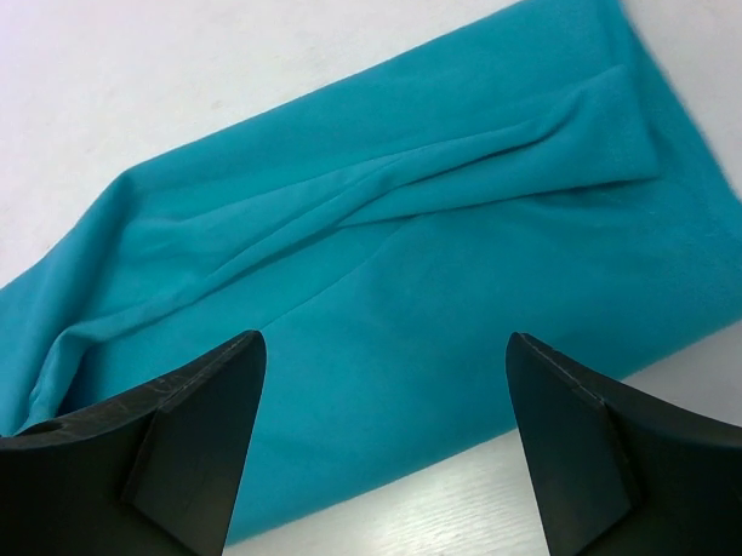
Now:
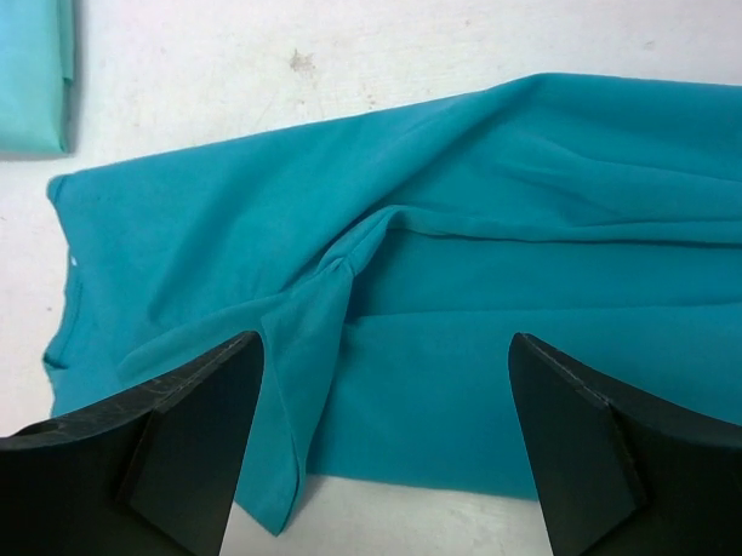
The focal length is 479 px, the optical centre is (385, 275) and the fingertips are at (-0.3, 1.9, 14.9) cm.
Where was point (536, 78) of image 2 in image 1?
[120, 178]
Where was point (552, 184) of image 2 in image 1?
[177, 252]
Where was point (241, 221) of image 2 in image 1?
out of view
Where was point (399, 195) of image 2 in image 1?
[80, 317]
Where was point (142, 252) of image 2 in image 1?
out of view
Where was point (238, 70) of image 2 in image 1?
out of view
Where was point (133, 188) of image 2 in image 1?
out of view
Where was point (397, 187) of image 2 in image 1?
[68, 314]
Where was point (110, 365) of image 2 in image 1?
out of view
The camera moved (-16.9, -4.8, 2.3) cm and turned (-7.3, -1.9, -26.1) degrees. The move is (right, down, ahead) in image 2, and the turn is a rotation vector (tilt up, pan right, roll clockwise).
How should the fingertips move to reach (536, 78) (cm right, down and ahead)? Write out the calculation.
Same point in image 1: (120, 178)
Lens distortion: small
Without the rotation = (120, 178) rotated by (7.3, 1.9, 26.1) degrees = (213, 8)
Parallax in x = 213 - 536 = -323 px
Pixels from centre = 213 - 385 = -172 px
Depth = (focal length × move right - pixels from centre × move ahead) / parallax = (479 × (-16.9) - (-172) × 2.3) / (-323) = (-8095.1 - (-395.6)) / (-323) = -7699.5 / (-323) = 23.8 cm
Right of the camera = (x - centre x) × depth / focal length = (536 - 385) × 23.8 / 479 = 7.5 cm
Down from the camera = (y - centre y) × depth / focal length = (78 - 275) × 23.8 / 479 = -9.8 cm
Offset = (right, down, depth) - fingertips = (7.5, -9.8, 23.8) - (-0.3, 1.9, 14.9) = (7.8, -11.7, 8.9) cm
Would the fingertips close on that exact spot? no
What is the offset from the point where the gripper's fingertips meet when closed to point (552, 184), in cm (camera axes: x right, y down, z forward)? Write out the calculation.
Same point in image 1: (177, 252)
Lens distortion: small
Without the rotation = (177, 252) rotated by (7.3, 1.9, 26.1) degrees = (235, 105)
Parallax in x = 235 - 552 = -317 px
Pixels from centre = 235 - 385 = -150 px
Depth = (focal length × move right - pixels from centre × move ahead) / parallax = (479 × (-16.9) - (-150) × 2.3) / (-317) = (-8095.1 - (-345)) / (-317) = -7750.1 / (-317) = 24.4 cm
Right of the camera = (x - centre x) × depth / focal length = (552 - 385) × 24.4 / 479 = 8.5 cm
Down from the camera = (y - centre y) × depth / focal length = (184 - 275) × 24.4 / 479 = -4.6 cm
Offset = (right, down, depth) - fingertips = (8.5, -4.6, 24.4) - (-0.3, 1.9, 14.9) = (8.8, -6.5, 9.5) cm
Would the fingertips close on that exact spot? no
